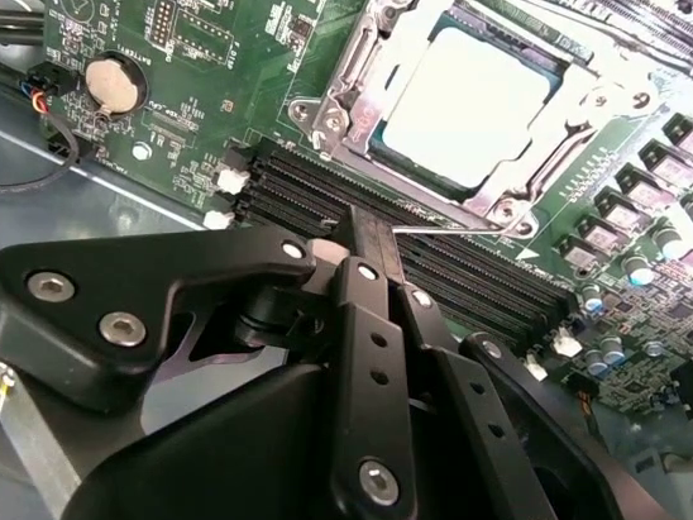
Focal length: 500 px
Does the surface at [91, 362] or the socket located at [358, 60] sit farther from the camera? Reply in plain English. Answer: The socket located at [358, 60] is deeper.
